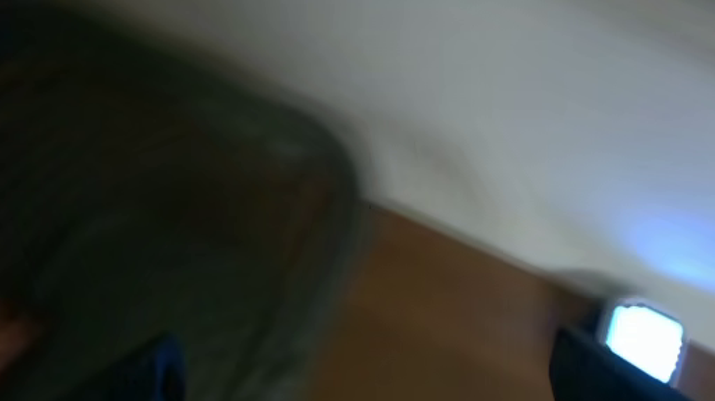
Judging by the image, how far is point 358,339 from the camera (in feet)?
1.77

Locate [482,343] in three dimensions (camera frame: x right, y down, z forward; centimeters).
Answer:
(15.9, 18.1, 57.0)

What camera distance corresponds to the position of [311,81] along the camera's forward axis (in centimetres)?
48.9

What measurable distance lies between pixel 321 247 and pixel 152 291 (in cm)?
28.3

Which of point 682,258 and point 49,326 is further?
point 682,258

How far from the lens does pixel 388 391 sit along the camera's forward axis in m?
0.52

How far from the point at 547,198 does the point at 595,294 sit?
0.22m

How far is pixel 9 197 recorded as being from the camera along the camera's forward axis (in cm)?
41.2

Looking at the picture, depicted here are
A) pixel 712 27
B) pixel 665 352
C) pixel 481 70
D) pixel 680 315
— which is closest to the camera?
pixel 712 27

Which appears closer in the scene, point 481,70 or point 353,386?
point 481,70

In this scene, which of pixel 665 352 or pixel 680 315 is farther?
pixel 680 315

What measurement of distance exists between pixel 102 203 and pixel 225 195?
0.16 m

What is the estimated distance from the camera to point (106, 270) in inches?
18.85

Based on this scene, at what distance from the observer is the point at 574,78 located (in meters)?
0.38

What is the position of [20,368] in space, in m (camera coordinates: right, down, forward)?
(-0.307, 0.153, 0.420)

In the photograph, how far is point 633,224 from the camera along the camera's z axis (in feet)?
1.61

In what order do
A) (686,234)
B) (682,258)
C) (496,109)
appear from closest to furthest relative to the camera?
(496,109)
(686,234)
(682,258)

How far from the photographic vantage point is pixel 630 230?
19.77 inches

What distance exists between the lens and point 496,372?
55.6 cm

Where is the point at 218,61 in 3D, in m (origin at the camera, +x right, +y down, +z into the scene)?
(-0.158, -0.158, 0.515)

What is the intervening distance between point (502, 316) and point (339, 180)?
39.1 cm

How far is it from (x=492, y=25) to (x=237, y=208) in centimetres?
26.9

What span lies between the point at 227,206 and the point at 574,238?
40.9 cm
